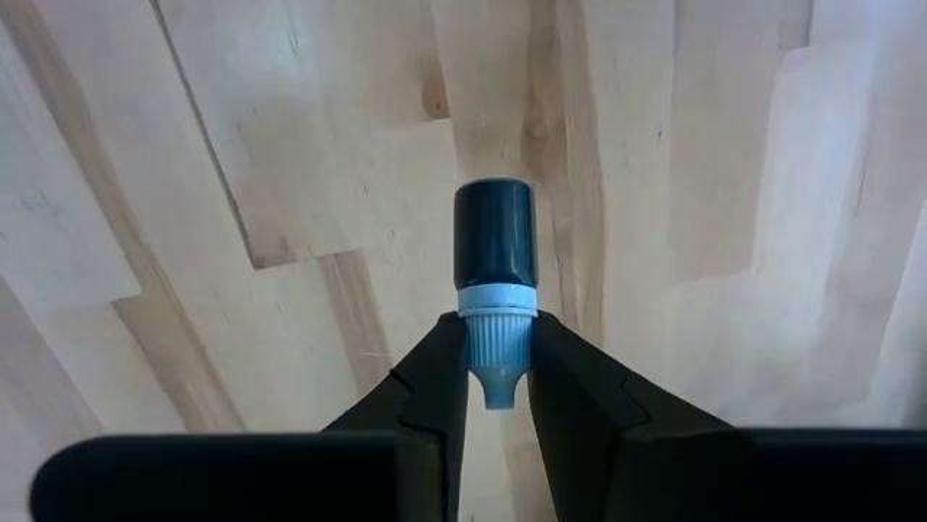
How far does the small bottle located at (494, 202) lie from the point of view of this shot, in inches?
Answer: About 4.0 inches.
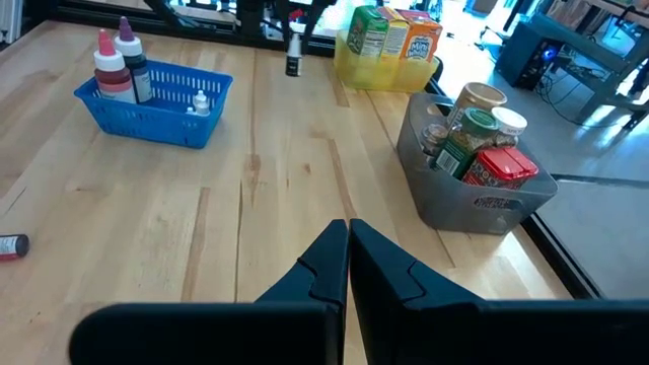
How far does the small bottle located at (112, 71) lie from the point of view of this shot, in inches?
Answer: About 14.1 inches.
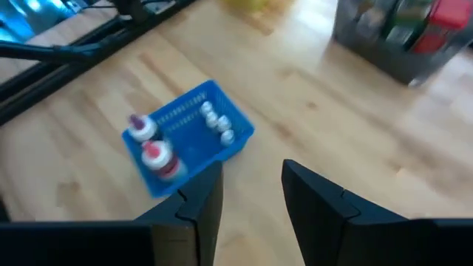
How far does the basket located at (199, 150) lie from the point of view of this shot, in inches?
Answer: About 14.7 inches.
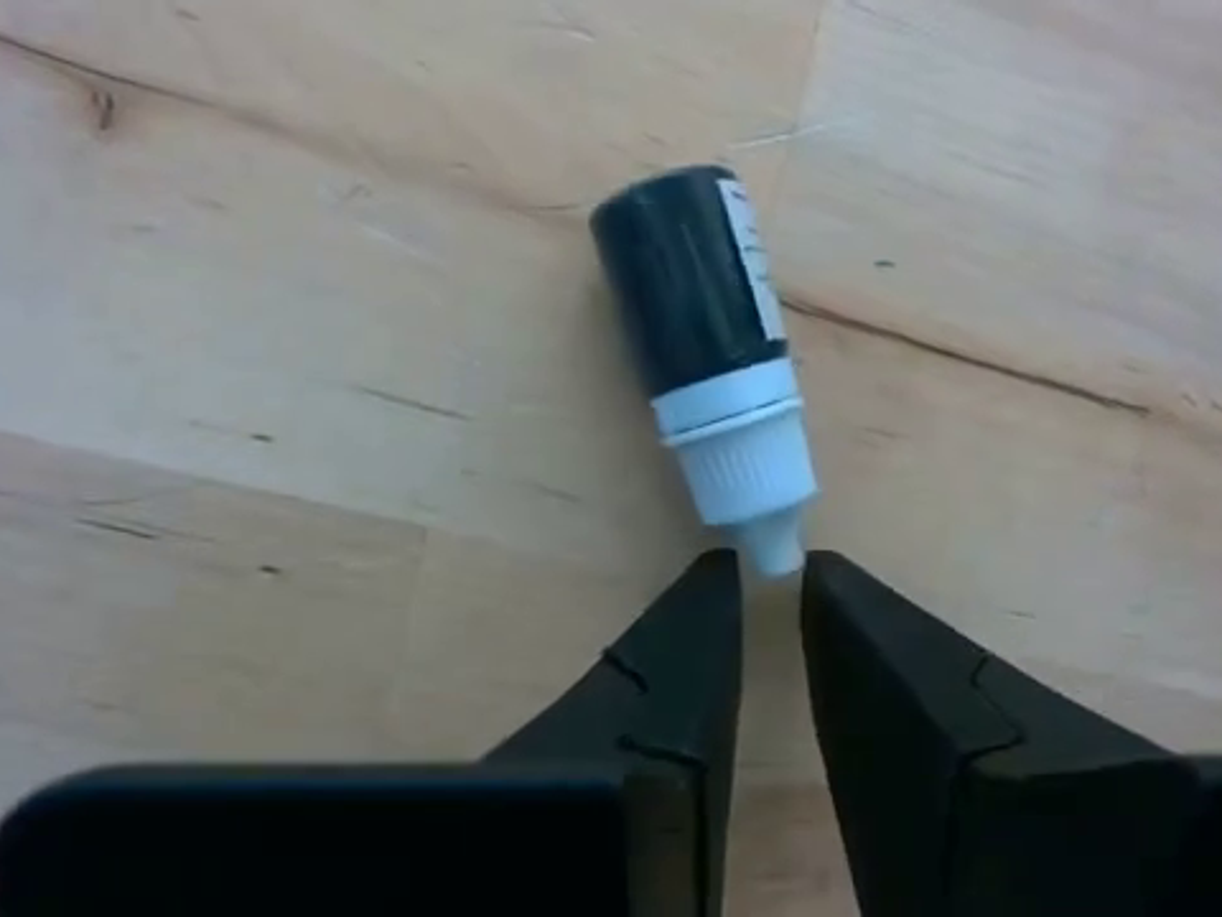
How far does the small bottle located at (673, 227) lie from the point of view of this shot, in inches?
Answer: About 3.3 inches.
